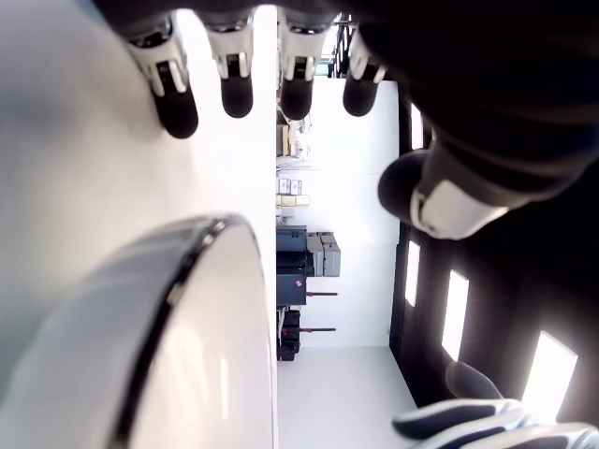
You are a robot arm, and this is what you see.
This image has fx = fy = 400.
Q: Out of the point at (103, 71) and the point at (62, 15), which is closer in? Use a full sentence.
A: Comparing how far the point at (103, 71) and the point at (62, 15) are from the camera, the nearer is the point at (62, 15).
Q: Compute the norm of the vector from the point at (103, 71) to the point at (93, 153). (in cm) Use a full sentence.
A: The point at (93, 153) lies at a distance from the point at (103, 71) of about 1.9 centimetres.
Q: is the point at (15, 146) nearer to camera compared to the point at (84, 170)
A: yes
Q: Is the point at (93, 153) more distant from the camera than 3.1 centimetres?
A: yes
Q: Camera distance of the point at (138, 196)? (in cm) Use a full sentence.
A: Measured from the camera, the point at (138, 196) is 10.1 centimetres away.
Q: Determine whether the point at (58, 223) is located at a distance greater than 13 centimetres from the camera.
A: no
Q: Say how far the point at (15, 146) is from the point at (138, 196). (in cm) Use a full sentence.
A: The segment joining the point at (15, 146) and the point at (138, 196) has a length of 5.4 centimetres.
